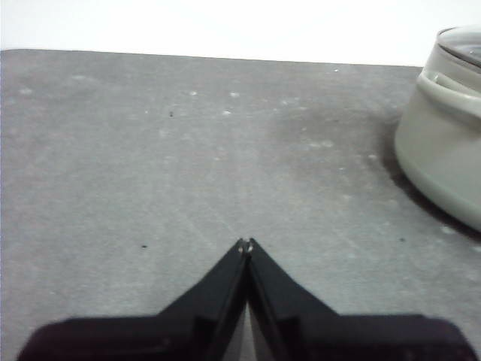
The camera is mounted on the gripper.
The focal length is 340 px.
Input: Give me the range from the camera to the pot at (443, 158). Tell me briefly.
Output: I'd say 11.7 inches.
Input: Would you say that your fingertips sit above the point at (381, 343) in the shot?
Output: Yes.
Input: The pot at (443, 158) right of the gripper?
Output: Yes.
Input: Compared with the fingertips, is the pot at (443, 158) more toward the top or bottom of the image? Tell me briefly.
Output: The pot at (443, 158) is closer to the top edge than the fingertips.
